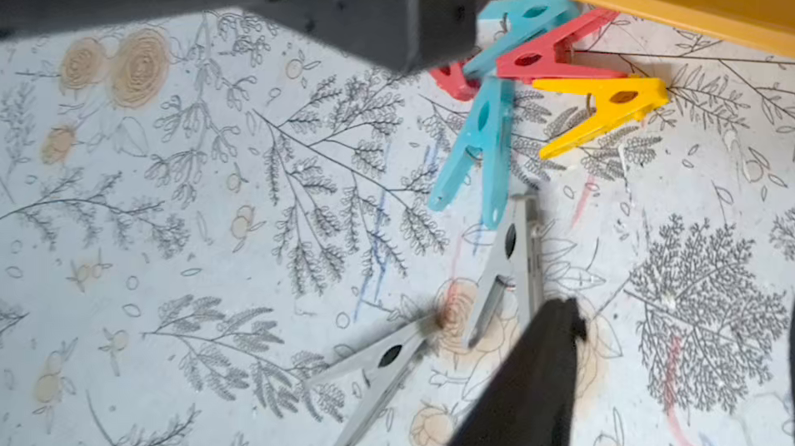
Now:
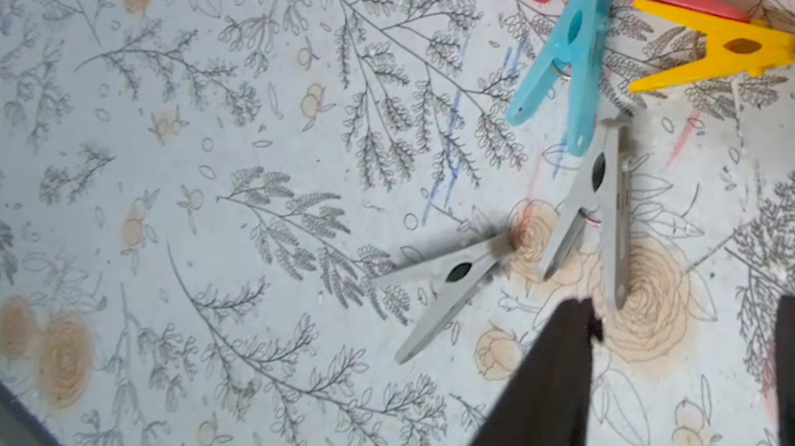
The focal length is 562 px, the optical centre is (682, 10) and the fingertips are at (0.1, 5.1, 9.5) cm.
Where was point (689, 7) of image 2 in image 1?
[576, 77]
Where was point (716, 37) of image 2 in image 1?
[602, 95]
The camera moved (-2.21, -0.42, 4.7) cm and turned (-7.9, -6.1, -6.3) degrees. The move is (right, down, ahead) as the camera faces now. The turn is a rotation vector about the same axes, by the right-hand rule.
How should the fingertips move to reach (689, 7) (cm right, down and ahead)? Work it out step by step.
In image 1: (576, 77)
Lens distortion: small
Without the rotation = (576, 77) rotated by (7.9, 6.1, 6.3) degrees = (635, -10)
Parallax in x = 635 − 689 = -54 px
Pixels from centre = 635 − 682 = -47 px
Depth = (focal length × move right − pixels from centre × move ahead) / parallax = (562 × (-2.21) − (-47) × 4.7) / (-54) = (-1242.02 − (-220.9)) / (-54) = -1021.12 / (-54) = 18.9 cm
Right of the camera = (x − centre x) × depth / focal length = (689 − 682) × 18.9 / 562 = 0.2 cm
Down from the camera = (y − centre y) × depth / focal length = (7 − 10) × 18.9 / 562 = -0.1 cm
Offset = (right, down, depth) − fingertips = (0.2, -0.1, 18.9) − (0.1, 5.1, 9.5) = (0.1, -5.2, 9.4) cm
Between the fingers? no
